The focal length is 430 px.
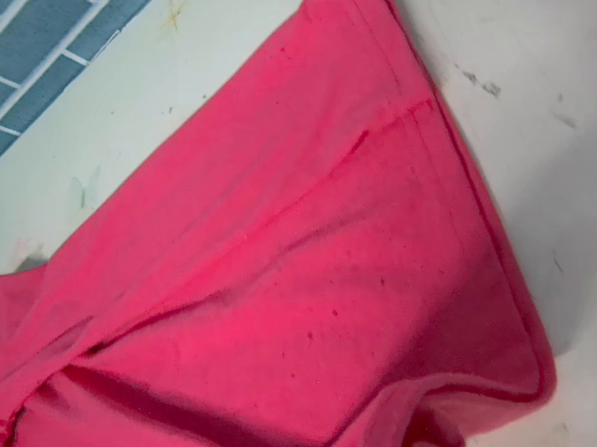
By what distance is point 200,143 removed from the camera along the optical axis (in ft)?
0.965

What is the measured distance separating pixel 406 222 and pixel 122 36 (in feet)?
1.052

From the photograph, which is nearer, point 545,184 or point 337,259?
point 545,184

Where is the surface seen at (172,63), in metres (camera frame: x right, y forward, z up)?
(-0.088, 0.350, 0.109)

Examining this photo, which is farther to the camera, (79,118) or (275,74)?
(79,118)

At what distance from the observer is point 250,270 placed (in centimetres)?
24.6

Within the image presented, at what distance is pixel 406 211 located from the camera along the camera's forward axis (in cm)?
19.4

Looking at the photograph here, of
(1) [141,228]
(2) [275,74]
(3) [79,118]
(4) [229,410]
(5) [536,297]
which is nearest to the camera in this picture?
(5) [536,297]

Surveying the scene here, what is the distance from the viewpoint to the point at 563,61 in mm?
166

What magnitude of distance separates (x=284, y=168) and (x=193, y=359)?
114 mm

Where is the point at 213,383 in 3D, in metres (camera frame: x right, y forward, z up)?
(-0.044, 0.247, -0.083)

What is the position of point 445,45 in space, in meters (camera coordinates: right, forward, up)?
(0.073, 0.205, 0.081)

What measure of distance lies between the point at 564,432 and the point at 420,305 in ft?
0.232

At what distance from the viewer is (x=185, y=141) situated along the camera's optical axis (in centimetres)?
30.3

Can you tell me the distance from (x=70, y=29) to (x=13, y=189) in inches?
5.86

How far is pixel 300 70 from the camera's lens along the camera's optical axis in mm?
254

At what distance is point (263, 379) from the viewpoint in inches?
8.92

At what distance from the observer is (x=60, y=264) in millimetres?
364

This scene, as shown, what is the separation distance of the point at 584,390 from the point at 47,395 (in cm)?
33.2

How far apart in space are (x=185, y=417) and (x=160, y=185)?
13.9 cm

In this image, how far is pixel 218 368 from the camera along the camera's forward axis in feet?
0.811

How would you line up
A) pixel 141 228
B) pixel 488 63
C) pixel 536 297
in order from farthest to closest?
pixel 141 228, pixel 488 63, pixel 536 297

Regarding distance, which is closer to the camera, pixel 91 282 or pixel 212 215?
pixel 212 215
